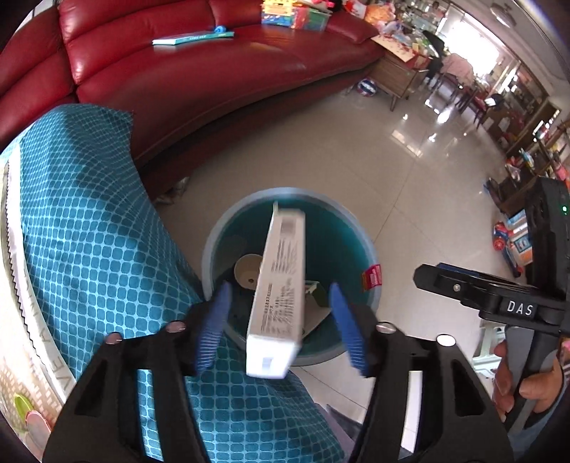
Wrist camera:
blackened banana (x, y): No blackened banana in this image
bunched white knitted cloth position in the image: No bunched white knitted cloth in view
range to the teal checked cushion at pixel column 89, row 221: 156 mm
